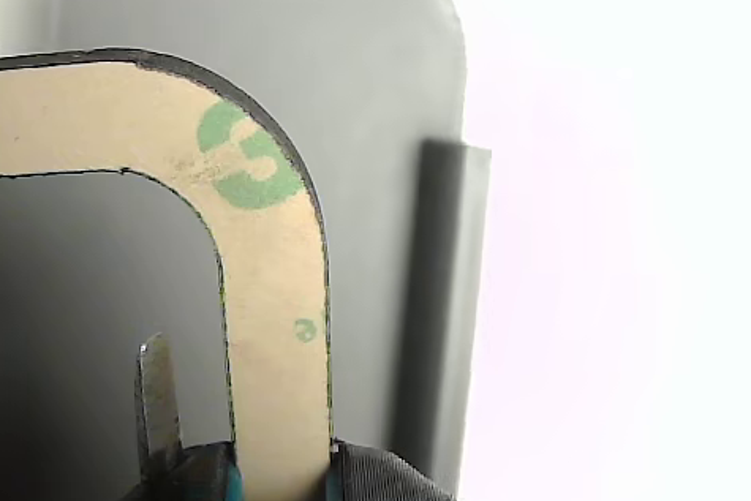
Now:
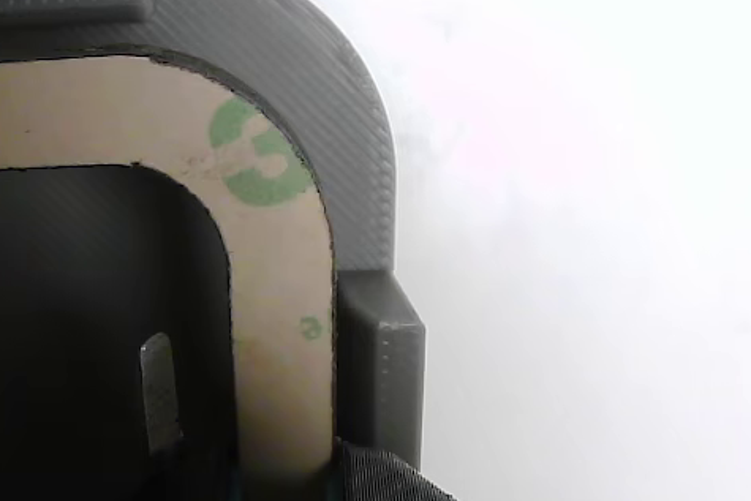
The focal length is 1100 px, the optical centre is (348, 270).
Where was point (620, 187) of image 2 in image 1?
[604, 153]
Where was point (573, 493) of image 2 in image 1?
[564, 398]
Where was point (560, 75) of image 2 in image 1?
[563, 66]
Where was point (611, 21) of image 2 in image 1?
[600, 31]
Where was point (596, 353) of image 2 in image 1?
[584, 280]
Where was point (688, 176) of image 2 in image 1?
[654, 150]
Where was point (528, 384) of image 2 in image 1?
[533, 300]
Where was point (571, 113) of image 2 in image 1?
[570, 94]
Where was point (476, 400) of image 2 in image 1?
[493, 308]
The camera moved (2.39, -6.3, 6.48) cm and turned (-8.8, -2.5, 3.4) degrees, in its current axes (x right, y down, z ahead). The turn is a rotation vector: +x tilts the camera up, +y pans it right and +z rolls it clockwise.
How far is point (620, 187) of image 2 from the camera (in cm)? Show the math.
Same point in image 1: (604, 153)
Lens distortion: too large to triangulate
Depth by eye ≈ 21.0 cm
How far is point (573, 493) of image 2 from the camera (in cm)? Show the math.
Same point in image 1: (564, 398)
Lens distortion: too large to triangulate
Depth by eye ≈ 22.9 cm
